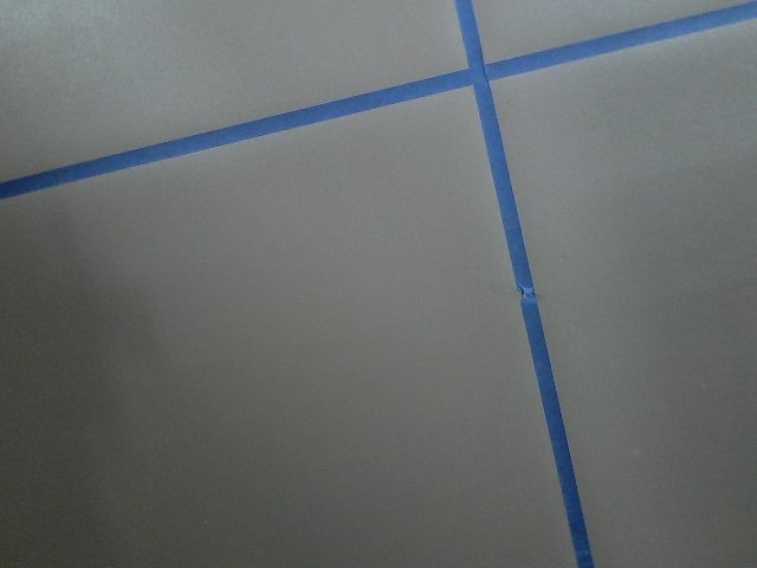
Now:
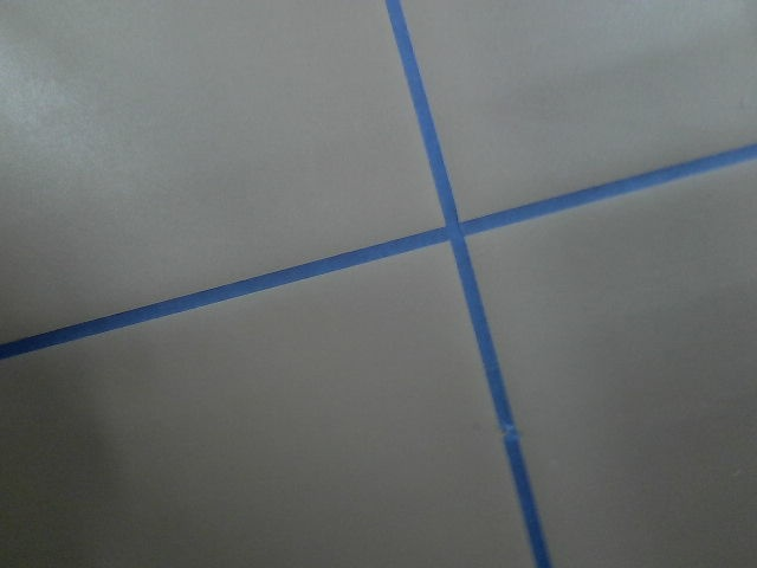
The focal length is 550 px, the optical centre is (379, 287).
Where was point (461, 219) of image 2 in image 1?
[487, 61]
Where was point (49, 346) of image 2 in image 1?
[26, 192]
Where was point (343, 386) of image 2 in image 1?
[351, 243]
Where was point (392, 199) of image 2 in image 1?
[410, 35]
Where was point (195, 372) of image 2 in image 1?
[189, 224]
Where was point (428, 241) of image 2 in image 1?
[449, 85]
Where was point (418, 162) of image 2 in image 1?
out of view
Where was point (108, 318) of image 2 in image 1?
[91, 163]
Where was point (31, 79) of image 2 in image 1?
out of view
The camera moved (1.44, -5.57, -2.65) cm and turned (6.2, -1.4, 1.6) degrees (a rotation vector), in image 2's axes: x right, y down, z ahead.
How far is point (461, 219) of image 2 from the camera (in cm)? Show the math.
Match in image 1: (487, 61)
Lens distortion: small
With the camera's turn undone = (487, 61) rotated by (-6.2, 1.4, -1.6) degrees = (491, 124)
Disparity in y = 124 - 219 = -95 px
Pixels from centre = 124 - 287 = -163 px
Depth = (focal length * move down - pixels from centre * move ahead) / disparity = (550 * (-5.57) - (-163) * (-2.65)) / (-95) = (-3063.5 - 431.95) / (-95) = -3495.45 / (-95) = 36.8 cm
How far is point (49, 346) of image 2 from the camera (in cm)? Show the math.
Match in image 1: (26, 192)
Lens distortion: small
With the camera's turn undone = (26, 192) rotated by (-6.2, 1.4, -1.6) degrees = (47, 263)
Disparity in y = 263 - 346 = -83 px
Pixels from centre = 263 - 287 = -24 px
Depth = (focal length * move down - pixels from centre * move ahead) / disparity = (550 * (-5.57) - (-24) * (-2.65)) / (-83) = (-3063.5 - 63.6) / (-83) = -3127.1 / (-83) = 37.7 cm
